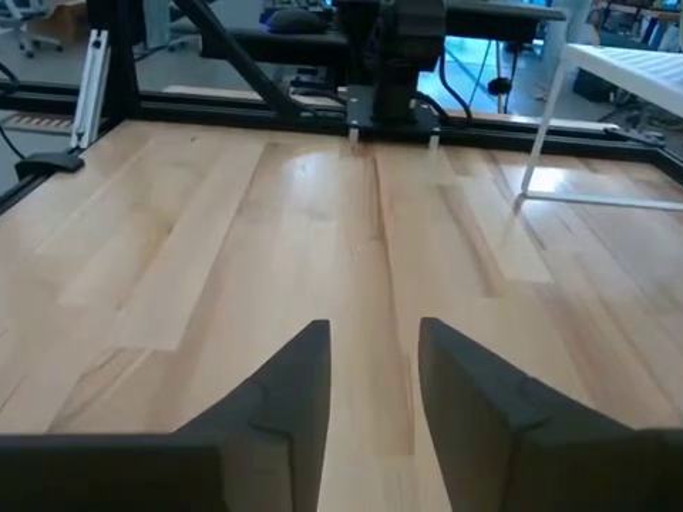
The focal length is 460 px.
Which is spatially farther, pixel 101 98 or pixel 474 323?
pixel 101 98

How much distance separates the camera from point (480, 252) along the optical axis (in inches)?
15.85

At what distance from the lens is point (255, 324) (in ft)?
0.998

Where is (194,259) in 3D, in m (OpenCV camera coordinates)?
(-0.114, 0.003, 0.359)

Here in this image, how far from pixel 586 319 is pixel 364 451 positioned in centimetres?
20.5

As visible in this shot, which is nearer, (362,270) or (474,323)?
(474,323)

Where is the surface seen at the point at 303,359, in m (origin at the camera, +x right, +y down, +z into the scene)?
(-0.007, 0.018, 0.081)

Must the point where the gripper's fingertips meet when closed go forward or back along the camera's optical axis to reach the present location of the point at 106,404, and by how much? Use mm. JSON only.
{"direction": "forward", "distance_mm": 134}

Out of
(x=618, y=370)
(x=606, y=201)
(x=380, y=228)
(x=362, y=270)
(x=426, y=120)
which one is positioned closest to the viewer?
(x=618, y=370)

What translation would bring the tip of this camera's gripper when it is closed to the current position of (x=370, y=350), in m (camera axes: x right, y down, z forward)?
(0.009, 0.040, 0.184)

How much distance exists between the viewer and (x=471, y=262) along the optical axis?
15.28 inches

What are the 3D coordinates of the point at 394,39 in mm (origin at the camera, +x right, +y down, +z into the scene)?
(62, -253, 542)

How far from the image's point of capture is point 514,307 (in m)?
0.343

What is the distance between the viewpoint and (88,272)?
335 mm

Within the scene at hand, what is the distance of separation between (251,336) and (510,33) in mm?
882

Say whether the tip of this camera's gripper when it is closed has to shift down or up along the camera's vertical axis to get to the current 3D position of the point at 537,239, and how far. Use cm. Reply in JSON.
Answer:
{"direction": "up", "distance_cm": 3.5}

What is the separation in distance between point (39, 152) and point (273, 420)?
0.535 m

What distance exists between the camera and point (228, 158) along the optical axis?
0.531 metres

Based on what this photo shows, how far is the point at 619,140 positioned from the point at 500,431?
2.346 ft

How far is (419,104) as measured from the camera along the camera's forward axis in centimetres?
65.7

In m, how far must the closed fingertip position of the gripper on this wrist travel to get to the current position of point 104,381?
0.210

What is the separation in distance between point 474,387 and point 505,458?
0.039 feet

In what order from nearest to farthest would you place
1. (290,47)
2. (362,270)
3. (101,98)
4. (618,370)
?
(618,370) → (362,270) → (101,98) → (290,47)

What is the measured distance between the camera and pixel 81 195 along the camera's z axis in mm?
432

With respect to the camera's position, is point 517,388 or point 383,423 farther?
point 383,423

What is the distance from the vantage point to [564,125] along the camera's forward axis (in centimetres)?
68.8

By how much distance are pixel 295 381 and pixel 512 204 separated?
1.528ft
